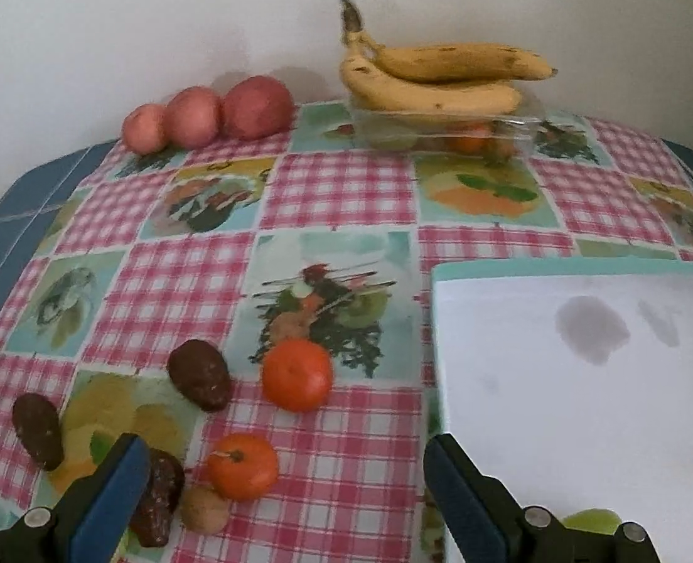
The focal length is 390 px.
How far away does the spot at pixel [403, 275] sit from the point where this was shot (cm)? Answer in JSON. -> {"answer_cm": 26.1}
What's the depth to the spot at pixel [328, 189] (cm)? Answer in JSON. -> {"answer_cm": 32.4}
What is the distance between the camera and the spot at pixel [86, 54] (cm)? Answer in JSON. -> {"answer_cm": 40.5}
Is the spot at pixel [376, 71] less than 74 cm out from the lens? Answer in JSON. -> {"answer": true}
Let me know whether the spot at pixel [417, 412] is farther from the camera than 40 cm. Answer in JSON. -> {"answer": false}
